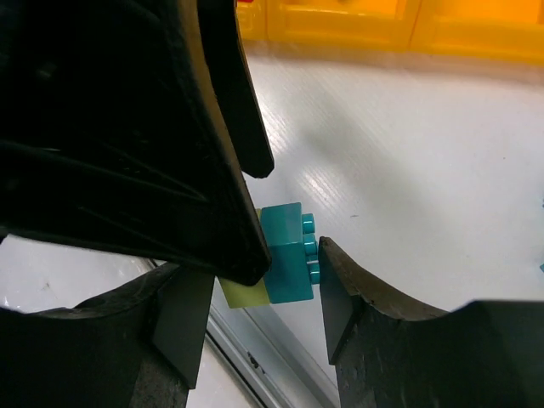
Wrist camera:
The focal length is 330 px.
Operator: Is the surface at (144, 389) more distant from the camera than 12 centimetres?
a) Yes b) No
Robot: b)
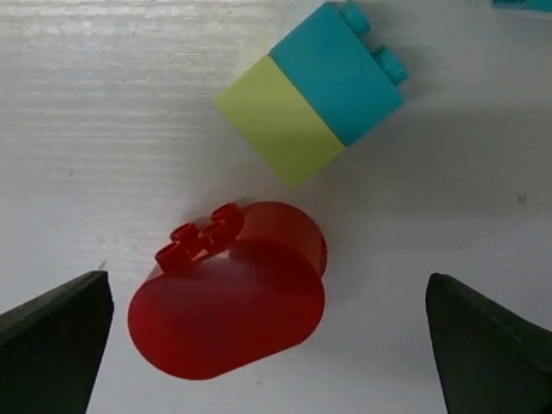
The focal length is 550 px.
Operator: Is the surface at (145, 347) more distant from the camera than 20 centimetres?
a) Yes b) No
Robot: b)
